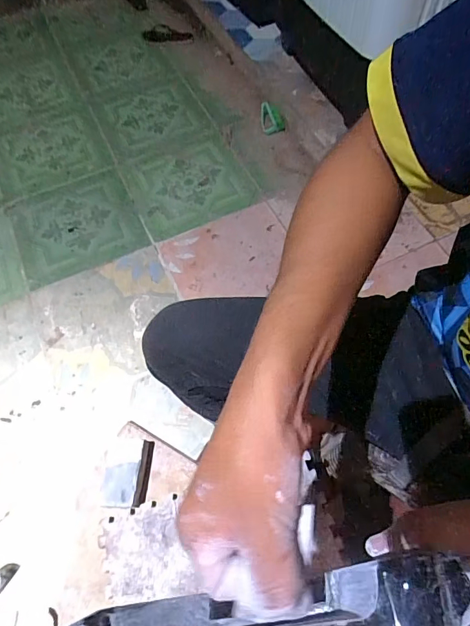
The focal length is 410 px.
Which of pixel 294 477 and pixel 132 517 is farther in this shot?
pixel 132 517

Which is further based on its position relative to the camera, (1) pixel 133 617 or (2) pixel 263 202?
(2) pixel 263 202

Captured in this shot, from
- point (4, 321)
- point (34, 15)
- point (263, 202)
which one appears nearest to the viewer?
point (4, 321)

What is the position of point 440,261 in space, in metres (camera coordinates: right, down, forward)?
(0.603, -0.152, 1.169)

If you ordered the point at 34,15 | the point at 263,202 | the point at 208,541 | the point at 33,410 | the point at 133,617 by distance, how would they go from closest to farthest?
the point at 133,617 < the point at 208,541 < the point at 33,410 < the point at 263,202 < the point at 34,15

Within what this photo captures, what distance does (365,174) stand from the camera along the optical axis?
304 millimetres

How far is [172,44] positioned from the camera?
1726mm

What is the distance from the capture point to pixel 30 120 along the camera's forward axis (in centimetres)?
153.5

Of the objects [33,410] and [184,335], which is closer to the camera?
[184,335]

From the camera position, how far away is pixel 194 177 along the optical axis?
1.418 metres

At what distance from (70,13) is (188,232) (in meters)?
1.205

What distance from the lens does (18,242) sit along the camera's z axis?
1.328 meters

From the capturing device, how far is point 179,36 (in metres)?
1.722

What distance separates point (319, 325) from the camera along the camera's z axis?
0.858 feet

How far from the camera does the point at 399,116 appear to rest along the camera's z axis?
0.275m

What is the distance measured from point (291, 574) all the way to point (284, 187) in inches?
51.52

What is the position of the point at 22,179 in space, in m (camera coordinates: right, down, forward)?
(-0.719, -0.452, 1.443)

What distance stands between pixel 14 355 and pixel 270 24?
1454 millimetres

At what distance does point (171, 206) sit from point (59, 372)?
2.029 ft

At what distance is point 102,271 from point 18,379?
374mm

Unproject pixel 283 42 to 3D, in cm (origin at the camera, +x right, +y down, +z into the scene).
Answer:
(18.0, -99.9, 152.7)

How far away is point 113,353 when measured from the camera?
113.8 centimetres

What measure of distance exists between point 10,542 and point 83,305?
0.604 metres
